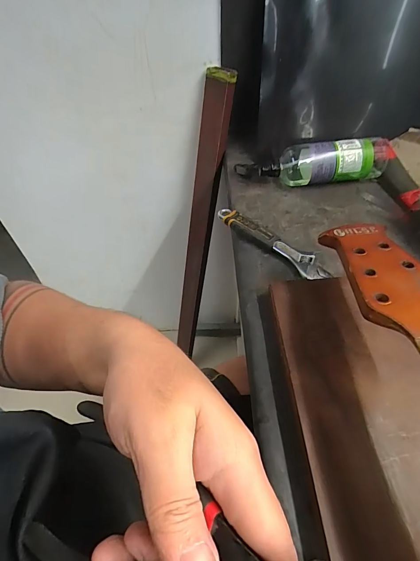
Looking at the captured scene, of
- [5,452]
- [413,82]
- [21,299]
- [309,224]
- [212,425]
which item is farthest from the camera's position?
[413,82]

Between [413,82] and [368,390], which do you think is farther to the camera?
[413,82]

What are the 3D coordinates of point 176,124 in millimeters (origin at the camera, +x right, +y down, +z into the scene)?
(-64, -298, 625)

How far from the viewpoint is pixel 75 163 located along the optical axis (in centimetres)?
75.7

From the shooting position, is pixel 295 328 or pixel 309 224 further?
pixel 309 224

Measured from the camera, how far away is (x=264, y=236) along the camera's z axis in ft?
1.536

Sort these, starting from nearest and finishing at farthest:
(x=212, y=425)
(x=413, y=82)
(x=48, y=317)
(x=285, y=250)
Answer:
1. (x=212, y=425)
2. (x=48, y=317)
3. (x=285, y=250)
4. (x=413, y=82)

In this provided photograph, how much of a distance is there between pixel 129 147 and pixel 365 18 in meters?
0.483

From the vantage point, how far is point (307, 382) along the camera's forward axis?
1.039 feet

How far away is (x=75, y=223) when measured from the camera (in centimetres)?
94.9

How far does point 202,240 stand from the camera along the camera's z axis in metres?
0.804

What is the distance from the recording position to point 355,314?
369 mm

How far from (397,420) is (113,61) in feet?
1.687

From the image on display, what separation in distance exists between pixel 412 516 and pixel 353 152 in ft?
1.568

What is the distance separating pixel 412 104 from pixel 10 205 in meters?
1.099

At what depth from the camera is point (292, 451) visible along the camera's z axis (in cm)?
30.1

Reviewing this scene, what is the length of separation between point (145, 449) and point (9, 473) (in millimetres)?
120

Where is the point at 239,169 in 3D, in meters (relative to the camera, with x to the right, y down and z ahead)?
(0.052, -0.200, 0.586)

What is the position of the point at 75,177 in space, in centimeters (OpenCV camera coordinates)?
(-33.0, -25.4, 80.2)

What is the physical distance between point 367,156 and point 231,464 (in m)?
0.524

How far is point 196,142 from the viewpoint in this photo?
0.655 metres

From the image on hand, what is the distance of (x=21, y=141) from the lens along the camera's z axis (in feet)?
2.376

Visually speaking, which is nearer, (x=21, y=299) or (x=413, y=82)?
(x=21, y=299)
